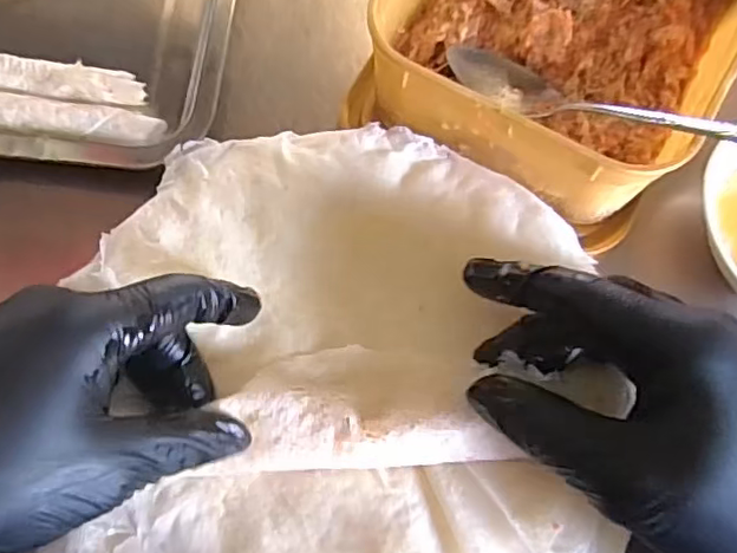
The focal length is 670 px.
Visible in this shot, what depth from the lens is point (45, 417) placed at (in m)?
0.198

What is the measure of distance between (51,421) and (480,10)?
11.20 inches

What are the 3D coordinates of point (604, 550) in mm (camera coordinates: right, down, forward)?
(94, 110, 273)

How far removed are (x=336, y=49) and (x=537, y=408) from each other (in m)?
0.241

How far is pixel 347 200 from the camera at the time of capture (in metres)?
0.316

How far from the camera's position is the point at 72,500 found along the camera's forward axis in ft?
0.649

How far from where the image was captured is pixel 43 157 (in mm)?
345

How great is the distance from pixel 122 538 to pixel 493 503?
14.9 cm

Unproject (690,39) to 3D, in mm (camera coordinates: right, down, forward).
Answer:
(169, -125, 360)

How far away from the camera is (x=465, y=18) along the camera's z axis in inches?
13.75

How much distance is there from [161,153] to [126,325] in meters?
0.137

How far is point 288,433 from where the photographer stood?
0.265 meters

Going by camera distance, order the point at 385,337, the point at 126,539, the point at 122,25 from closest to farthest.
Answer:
the point at 126,539 < the point at 385,337 < the point at 122,25

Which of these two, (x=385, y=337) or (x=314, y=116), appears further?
(x=314, y=116)

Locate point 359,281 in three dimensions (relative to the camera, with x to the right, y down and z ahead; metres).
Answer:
(-0.004, 0.002, 0.307)

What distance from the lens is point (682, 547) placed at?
223 mm

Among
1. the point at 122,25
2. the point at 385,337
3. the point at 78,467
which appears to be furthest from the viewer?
the point at 122,25

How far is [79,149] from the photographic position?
13.55 inches

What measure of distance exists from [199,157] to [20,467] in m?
0.179

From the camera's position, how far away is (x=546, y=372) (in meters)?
0.283

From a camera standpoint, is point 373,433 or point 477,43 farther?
point 477,43

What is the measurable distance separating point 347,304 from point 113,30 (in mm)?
222

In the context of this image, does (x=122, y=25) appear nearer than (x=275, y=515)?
No
